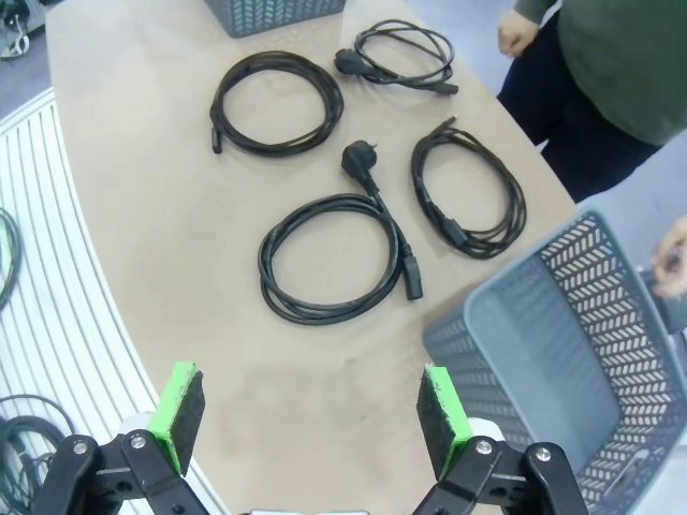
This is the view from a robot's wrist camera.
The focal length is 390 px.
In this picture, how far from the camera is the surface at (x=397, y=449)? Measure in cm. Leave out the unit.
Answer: 36.1
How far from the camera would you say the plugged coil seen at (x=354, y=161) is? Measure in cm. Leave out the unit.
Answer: 40.5
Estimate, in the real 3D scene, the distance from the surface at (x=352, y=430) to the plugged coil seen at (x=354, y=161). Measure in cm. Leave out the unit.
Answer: 27.8
